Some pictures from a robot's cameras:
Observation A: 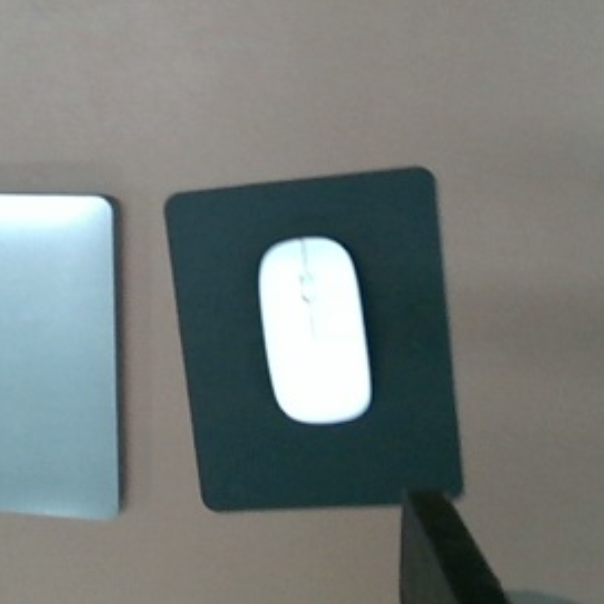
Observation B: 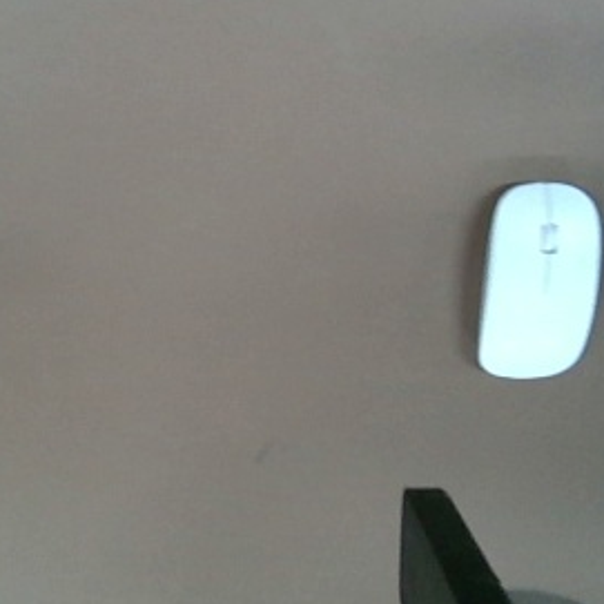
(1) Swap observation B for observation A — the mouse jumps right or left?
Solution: Left.
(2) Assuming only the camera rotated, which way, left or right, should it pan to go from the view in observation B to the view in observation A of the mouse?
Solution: Right.
